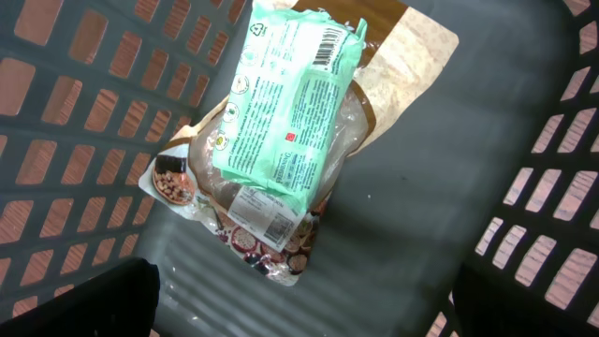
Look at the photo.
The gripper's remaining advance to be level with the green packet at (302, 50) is 131 millimeters.
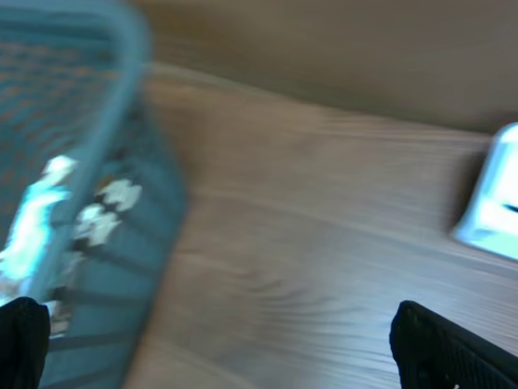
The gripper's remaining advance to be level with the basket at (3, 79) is 355 millimeters.
